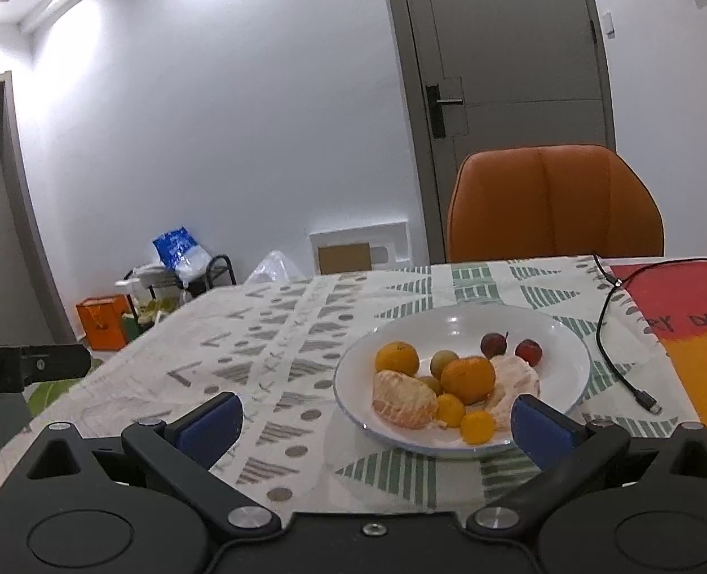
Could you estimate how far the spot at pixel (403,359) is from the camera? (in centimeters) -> Around 36.4 centimeters
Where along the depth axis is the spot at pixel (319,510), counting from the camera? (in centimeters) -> Around 25.6 centimeters
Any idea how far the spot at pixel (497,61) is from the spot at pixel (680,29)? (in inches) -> Around 34.5 inches
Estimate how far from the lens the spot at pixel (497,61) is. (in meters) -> Around 1.541 meters
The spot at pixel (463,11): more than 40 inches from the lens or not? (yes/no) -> Yes
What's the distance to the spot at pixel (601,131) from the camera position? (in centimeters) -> Around 152.8 centimeters
